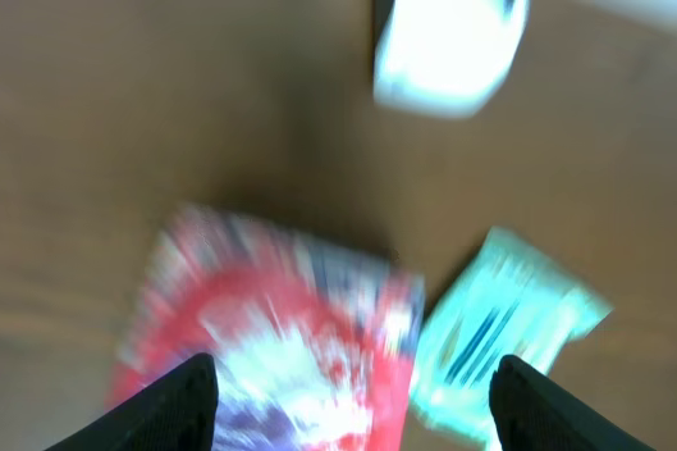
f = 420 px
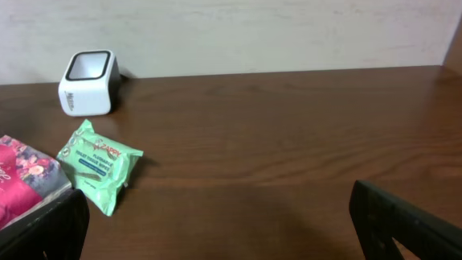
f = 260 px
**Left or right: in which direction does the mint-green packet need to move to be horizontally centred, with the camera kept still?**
right

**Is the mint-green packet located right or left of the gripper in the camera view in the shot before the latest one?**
right

